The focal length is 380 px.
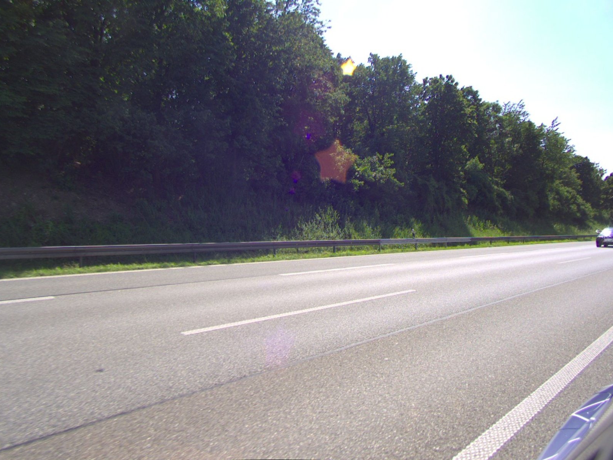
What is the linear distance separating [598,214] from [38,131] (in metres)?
94.8

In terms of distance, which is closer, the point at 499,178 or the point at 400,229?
the point at 400,229

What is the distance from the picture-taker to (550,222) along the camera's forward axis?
61.6 metres

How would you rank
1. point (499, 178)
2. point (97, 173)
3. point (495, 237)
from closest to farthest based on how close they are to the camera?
point (97, 173) → point (495, 237) → point (499, 178)

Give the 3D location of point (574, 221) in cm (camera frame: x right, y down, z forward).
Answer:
(4744, -145, 7151)

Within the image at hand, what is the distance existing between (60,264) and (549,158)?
69.4m

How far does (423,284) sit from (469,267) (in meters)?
5.30

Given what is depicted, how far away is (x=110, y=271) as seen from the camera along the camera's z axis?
11094 millimetres

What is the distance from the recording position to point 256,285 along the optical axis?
359 inches

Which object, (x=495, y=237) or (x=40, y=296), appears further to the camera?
(x=495, y=237)

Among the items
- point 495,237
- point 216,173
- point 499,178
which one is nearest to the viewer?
point 216,173

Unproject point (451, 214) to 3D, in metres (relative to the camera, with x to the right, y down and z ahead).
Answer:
(14.73, -1.51, 40.12)

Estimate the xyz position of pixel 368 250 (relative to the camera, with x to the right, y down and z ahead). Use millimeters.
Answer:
(3445, 1088, 21657)

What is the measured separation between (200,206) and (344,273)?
36.4 feet

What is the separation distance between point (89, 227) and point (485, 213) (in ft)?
152

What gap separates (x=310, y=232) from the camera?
78.5 feet

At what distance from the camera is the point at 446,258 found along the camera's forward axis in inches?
717

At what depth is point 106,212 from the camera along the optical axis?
1704cm

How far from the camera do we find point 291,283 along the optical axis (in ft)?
31.6

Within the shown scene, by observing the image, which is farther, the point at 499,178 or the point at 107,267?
the point at 499,178

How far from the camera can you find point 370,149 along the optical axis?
36134 millimetres

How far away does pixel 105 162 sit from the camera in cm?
2028

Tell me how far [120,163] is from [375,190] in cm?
2085
